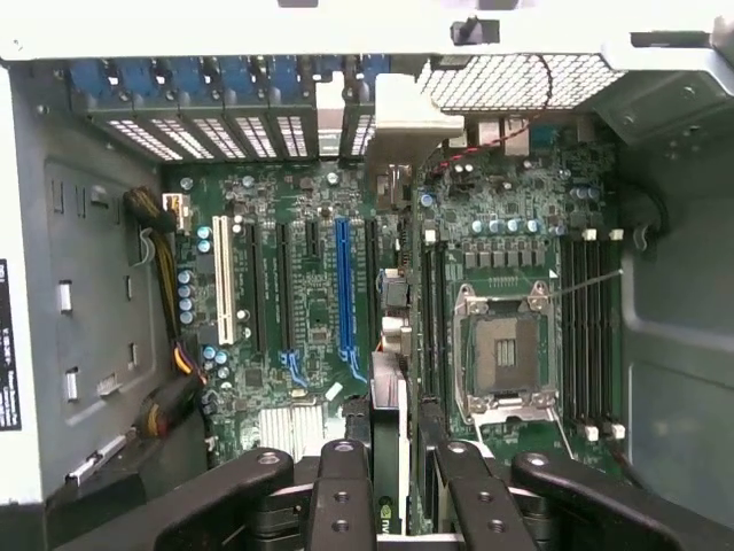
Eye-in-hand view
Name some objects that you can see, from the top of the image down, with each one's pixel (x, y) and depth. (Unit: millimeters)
black cable bundle: [655, 196], 298 mm
black cable bundle: [140, 202], 241 mm
green motherboard: [280, 266], 308 mm
black cable bundle: [616, 452], 327 mm

